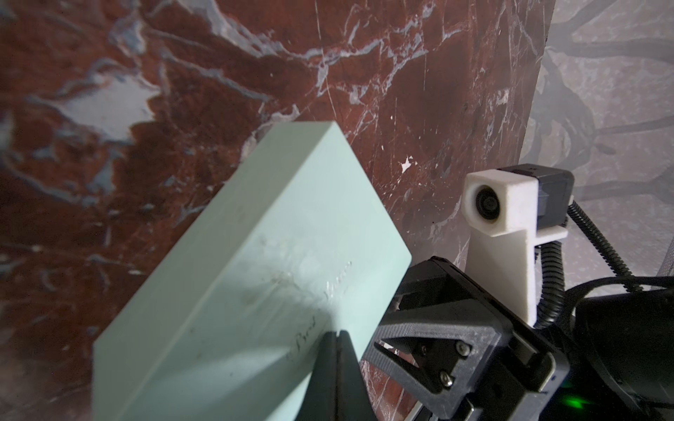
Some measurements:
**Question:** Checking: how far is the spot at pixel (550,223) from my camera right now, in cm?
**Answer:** 13.4

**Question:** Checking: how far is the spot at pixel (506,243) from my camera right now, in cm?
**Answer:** 14.3

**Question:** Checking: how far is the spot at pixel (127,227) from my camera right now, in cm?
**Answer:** 7.2

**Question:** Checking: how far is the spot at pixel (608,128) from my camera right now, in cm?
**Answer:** 39.9

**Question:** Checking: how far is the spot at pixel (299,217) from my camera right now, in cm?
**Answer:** 7.2

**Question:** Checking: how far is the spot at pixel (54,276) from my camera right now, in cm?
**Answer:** 6.4

